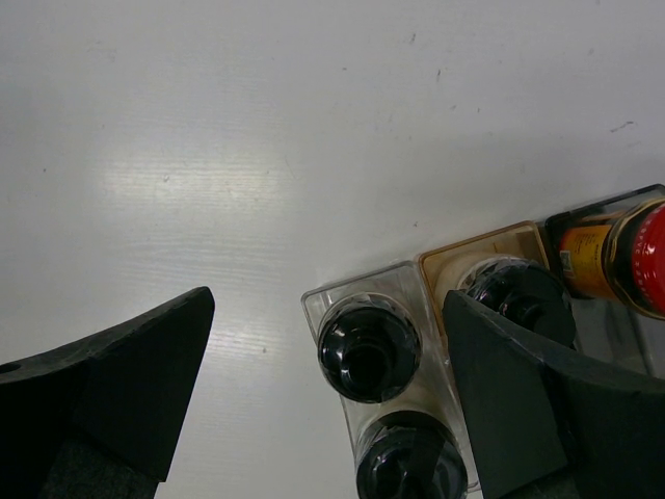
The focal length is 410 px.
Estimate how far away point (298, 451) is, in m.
0.34
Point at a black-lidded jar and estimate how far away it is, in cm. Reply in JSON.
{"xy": [370, 347], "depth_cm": 20.9}
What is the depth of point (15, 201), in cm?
34.7
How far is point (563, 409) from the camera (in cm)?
6.9
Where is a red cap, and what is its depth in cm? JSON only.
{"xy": [649, 241], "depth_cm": 19.0}
